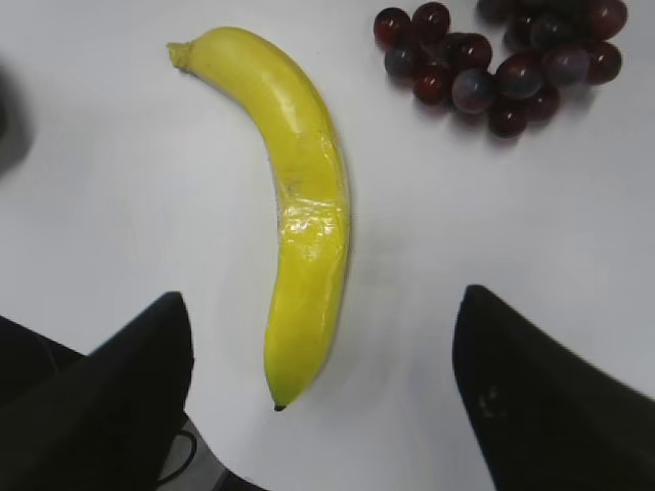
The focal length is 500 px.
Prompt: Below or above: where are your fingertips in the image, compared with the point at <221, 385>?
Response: above

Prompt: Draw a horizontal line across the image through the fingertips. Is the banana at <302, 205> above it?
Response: yes

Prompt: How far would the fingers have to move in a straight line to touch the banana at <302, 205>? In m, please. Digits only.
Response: 0.106

